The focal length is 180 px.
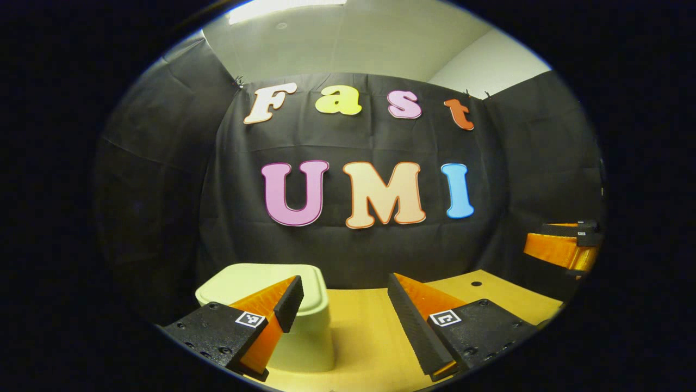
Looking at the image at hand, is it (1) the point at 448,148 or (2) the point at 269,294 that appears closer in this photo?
(2) the point at 269,294

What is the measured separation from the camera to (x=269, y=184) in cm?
71.8

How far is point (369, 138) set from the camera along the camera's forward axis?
2.430 feet

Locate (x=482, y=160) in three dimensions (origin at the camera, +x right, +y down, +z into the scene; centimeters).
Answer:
(69.8, -22.3, 67.9)

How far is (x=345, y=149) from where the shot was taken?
72.7cm

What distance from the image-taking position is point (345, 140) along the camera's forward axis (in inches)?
28.83

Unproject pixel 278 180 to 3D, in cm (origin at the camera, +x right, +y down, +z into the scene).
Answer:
(-30.0, -9.2, 71.7)

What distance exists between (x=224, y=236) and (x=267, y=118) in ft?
2.31

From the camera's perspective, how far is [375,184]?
0.71m

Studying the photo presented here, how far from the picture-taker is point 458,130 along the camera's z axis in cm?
73.7

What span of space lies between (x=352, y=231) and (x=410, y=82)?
1017mm

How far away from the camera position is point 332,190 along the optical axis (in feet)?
2.33

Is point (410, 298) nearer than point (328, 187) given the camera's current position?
Yes

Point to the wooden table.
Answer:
(364, 337)

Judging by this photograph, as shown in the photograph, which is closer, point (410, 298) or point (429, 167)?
point (410, 298)

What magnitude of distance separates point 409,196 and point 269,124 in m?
0.76

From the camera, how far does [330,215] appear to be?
0.70 meters

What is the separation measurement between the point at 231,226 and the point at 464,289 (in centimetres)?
107.7
